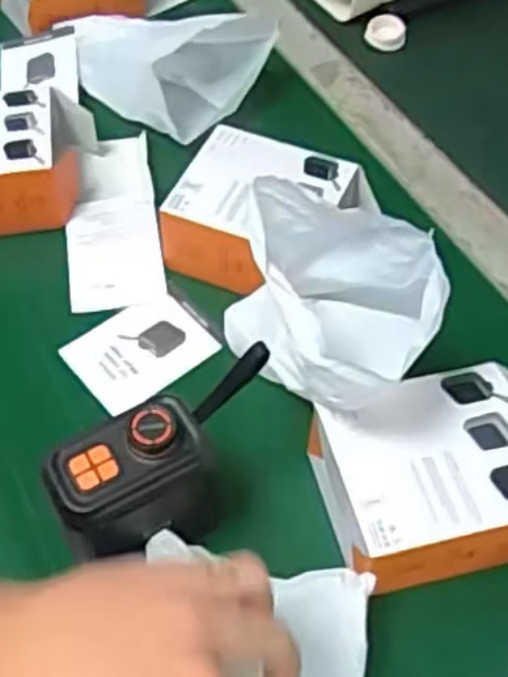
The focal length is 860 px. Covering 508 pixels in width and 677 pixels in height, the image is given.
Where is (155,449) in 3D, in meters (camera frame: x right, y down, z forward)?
(-0.052, 0.058, 0.446)

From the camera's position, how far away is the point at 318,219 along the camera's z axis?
0.489m

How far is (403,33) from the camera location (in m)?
0.792

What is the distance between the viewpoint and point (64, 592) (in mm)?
329

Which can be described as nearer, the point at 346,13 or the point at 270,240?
the point at 270,240

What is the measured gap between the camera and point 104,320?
2.015 ft

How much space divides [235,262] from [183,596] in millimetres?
304

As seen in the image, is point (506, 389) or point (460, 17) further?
point (460, 17)

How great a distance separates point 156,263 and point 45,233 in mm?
99

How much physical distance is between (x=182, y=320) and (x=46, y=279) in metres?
0.119

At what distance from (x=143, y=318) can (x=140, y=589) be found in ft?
1.012

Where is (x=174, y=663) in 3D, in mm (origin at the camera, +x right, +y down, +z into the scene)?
(-29, 115, 307)

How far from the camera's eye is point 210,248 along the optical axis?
1.955 feet

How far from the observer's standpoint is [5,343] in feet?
1.976

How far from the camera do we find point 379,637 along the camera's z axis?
0.493m

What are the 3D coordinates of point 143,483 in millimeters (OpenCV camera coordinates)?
(-58, 75, 443)

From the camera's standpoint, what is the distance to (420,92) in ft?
2.595

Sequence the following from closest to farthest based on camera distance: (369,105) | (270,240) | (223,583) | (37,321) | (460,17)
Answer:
(223,583)
(270,240)
(37,321)
(369,105)
(460,17)

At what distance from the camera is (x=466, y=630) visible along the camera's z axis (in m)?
0.493

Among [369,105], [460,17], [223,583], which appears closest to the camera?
[223,583]

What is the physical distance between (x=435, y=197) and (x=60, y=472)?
38.8 cm

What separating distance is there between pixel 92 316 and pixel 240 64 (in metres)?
0.285
